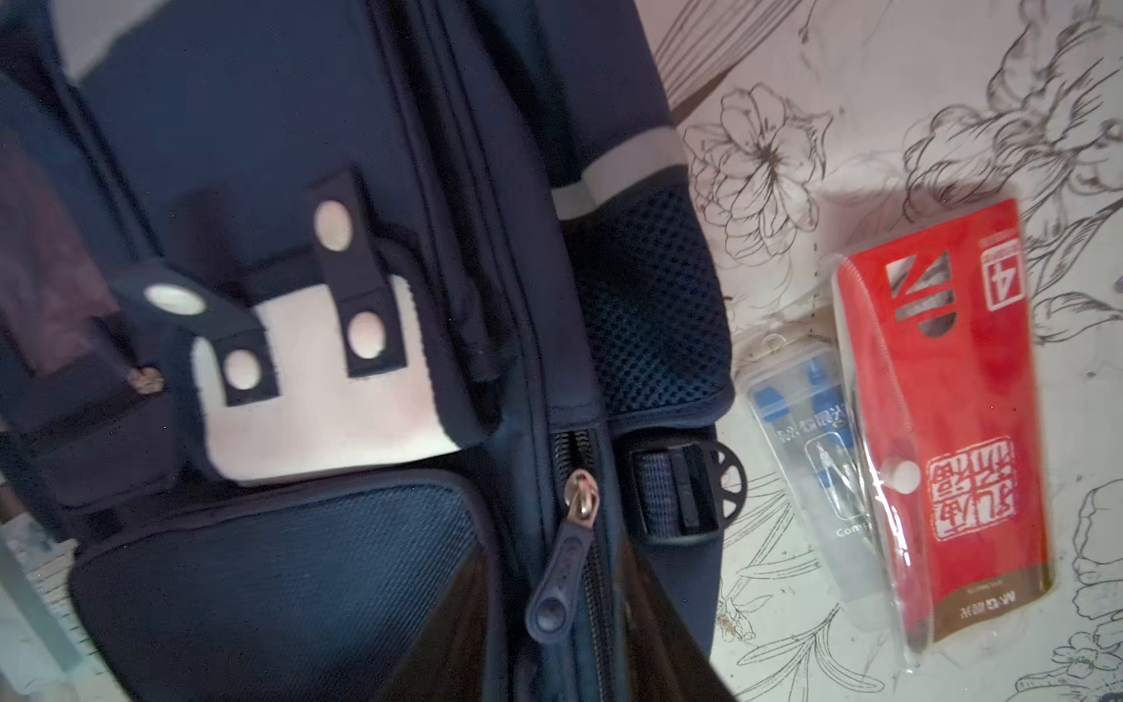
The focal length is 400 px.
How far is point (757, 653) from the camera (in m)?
0.211
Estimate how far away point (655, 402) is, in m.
0.129
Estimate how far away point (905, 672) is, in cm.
20.0
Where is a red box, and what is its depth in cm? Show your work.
Position in the image: (933, 305)
Opposite edges: (923, 231), (970, 624)
Size in pixels = √((970 − 923)² + (624 − 231)²) = 396 px
Actual size ≈ 16.0 cm
Depth = focal length × actual size / size in pixels = 400 × 16.0 / 396 = 16.2 cm
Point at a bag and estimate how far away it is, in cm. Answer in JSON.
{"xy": [368, 391], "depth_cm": 13.4}
